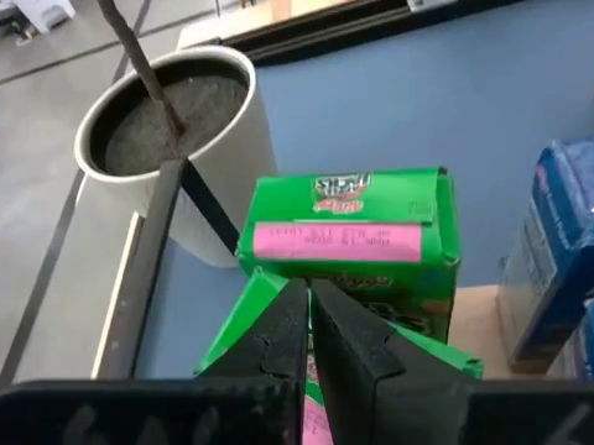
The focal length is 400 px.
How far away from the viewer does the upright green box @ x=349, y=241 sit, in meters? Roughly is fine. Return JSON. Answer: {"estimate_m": 0.13}
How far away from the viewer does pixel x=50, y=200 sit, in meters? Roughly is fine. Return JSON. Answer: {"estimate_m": 1.89}
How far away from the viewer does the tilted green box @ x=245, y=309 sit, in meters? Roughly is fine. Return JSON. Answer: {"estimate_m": 0.12}
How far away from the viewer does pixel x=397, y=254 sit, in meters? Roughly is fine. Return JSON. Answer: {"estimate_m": 0.12}
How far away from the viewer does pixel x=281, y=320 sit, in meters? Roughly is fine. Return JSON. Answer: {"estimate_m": 0.08}
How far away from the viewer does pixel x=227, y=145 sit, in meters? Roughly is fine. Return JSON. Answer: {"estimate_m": 0.23}
